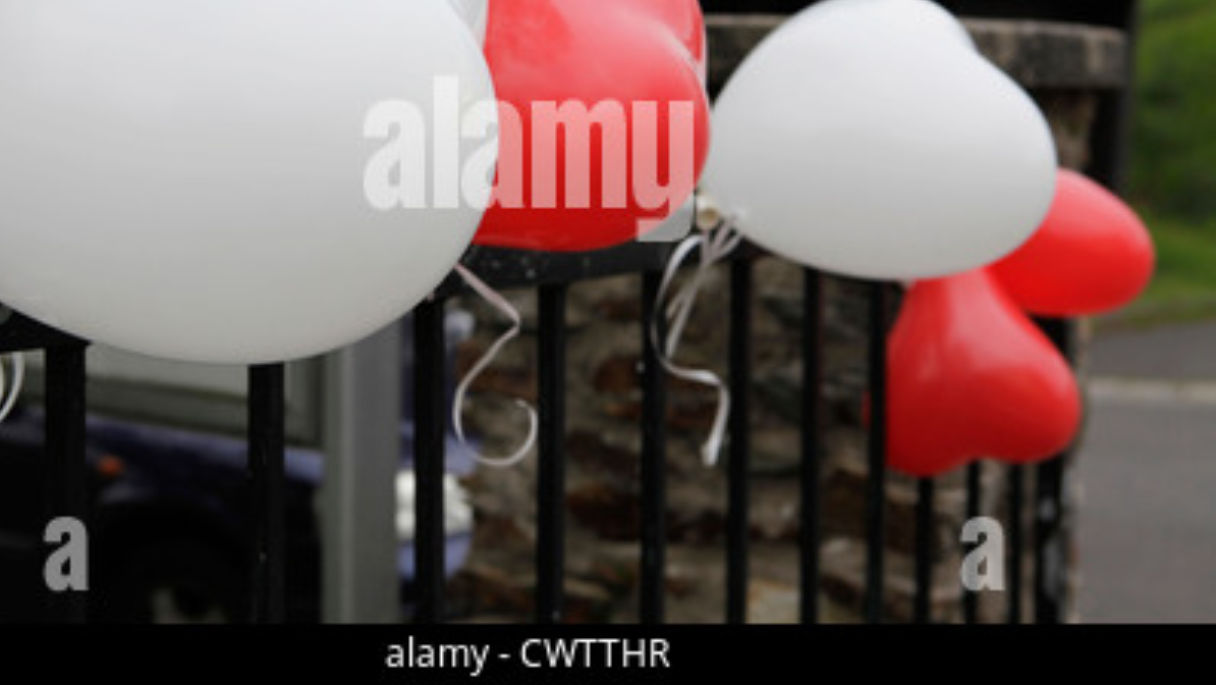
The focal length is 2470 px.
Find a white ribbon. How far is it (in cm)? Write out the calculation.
Position in the image: (682, 310)
Edge pixels: (695, 233), (710, 466)
Apparent size = √((710 − 695)² + (466 − 233)²) = 233 px
Physical size ≈ 17.0 cm
Distance = focal length × physical size / apparent size = 2470 × 17.0 / 233 = 180.2 cm
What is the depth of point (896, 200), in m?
1.719
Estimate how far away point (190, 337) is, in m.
1.273
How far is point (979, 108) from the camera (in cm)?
174.2
